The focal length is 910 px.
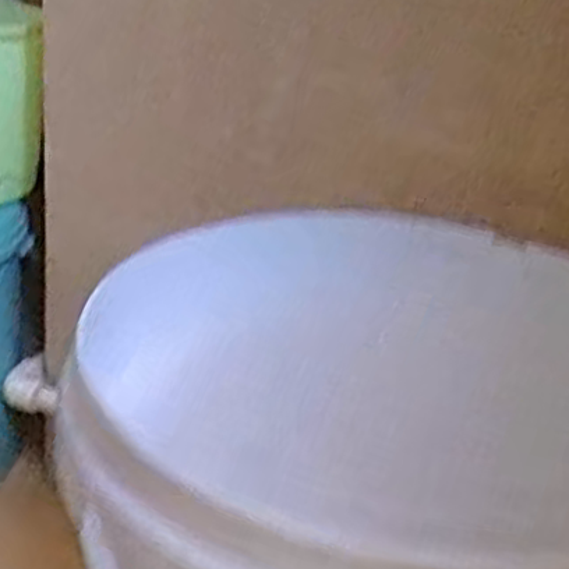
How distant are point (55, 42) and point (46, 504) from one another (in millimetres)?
388

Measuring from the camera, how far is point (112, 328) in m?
0.487

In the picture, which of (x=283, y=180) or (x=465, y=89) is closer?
(x=465, y=89)

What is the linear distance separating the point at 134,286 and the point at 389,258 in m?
0.143

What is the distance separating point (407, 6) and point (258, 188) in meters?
0.212

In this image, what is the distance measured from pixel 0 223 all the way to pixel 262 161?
24.1 cm

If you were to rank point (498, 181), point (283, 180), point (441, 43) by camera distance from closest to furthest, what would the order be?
point (441, 43) → point (498, 181) → point (283, 180)

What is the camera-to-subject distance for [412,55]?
524 millimetres

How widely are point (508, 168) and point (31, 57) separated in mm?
359

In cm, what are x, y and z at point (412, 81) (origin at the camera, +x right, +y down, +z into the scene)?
(7.5, -12.0, 54.3)

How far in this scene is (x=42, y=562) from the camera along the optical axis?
0.731 metres

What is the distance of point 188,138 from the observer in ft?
2.211

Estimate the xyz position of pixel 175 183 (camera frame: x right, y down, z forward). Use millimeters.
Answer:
(-84, -78, 694)

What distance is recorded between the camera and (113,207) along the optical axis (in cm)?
71.9

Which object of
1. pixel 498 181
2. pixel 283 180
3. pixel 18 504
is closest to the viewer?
pixel 498 181

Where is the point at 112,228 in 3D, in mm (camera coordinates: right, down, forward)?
(-138, -45, 724)

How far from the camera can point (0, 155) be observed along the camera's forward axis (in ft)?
2.334

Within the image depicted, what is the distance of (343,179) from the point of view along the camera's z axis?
637 mm

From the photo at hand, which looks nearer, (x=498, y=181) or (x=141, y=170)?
(x=498, y=181)

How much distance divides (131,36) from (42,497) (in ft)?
1.319

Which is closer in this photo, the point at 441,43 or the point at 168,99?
the point at 441,43

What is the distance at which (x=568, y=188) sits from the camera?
0.575 metres

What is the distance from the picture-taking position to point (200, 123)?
66.4cm
